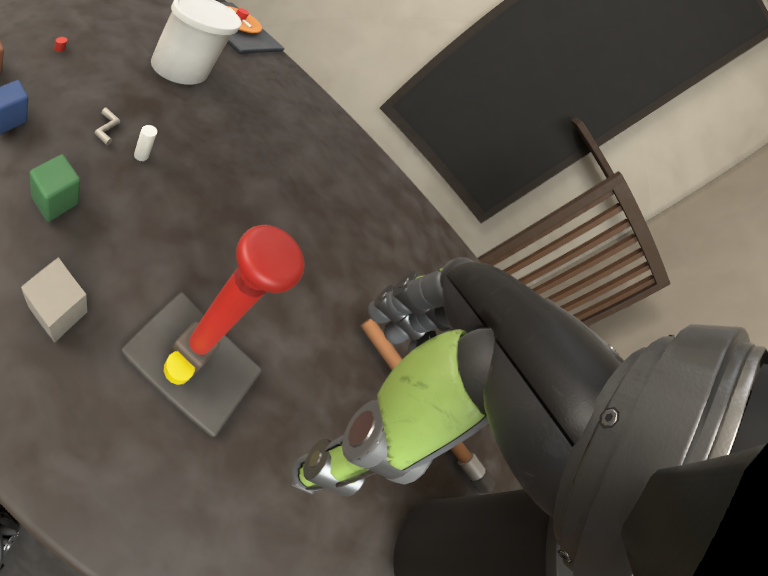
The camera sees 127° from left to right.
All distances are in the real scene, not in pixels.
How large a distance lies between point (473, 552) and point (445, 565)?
0.029 metres

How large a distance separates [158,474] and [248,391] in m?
0.097

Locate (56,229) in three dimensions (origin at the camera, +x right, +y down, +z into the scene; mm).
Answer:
(-249, -45, 177)

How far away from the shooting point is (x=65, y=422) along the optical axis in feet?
0.457

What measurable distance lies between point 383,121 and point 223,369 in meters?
2.088

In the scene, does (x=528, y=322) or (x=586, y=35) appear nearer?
(x=528, y=322)

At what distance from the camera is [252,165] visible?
1.170 feet

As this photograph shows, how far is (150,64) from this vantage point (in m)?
0.299

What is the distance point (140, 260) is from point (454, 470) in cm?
38.5

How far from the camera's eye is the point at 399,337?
0.206m

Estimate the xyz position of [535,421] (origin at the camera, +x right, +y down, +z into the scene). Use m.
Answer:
(0.030, 0.027, 0.061)

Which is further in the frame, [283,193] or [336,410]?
[283,193]

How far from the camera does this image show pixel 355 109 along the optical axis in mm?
2004

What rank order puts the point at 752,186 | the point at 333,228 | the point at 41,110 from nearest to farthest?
the point at 41,110 → the point at 333,228 → the point at 752,186

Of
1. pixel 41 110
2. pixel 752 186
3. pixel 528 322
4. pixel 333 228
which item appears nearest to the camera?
pixel 528 322

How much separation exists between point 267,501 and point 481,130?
198.4cm

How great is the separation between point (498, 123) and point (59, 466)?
6.794 ft

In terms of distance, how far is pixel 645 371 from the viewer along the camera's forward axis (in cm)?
4.8

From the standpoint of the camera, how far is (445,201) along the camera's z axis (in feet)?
7.192

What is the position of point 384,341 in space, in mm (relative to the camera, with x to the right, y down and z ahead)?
(1, 55, 350)

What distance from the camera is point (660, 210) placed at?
66.19 inches

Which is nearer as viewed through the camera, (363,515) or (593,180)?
(363,515)

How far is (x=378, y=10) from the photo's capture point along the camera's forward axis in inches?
62.02
